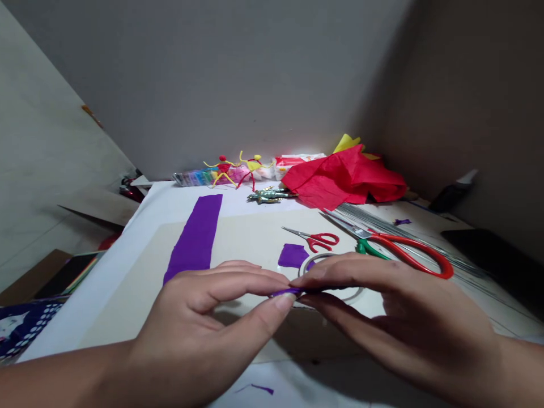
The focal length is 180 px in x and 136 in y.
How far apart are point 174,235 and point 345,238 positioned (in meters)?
0.360

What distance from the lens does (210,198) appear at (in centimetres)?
47.8

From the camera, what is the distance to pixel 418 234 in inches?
12.30

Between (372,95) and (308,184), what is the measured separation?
1.200 ft

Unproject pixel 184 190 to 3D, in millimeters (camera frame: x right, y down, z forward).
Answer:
(-269, -54, 536)

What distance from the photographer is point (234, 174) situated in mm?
540

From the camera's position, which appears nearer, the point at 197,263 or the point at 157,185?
the point at 197,263

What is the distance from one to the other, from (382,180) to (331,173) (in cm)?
11.7

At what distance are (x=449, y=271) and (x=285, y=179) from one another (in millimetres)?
376

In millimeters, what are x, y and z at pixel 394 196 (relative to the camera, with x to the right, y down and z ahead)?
(253, -21, 370)

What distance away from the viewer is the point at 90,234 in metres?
1.204

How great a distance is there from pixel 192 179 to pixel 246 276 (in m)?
0.509

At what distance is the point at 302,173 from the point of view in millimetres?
462

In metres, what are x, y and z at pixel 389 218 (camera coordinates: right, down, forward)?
(0.229, 0.038, 0.349)

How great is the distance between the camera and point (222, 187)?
53.5 centimetres

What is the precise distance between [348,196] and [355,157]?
0.121 meters

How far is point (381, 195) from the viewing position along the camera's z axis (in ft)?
1.230

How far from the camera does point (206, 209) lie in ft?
1.406

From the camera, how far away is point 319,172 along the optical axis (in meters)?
0.456
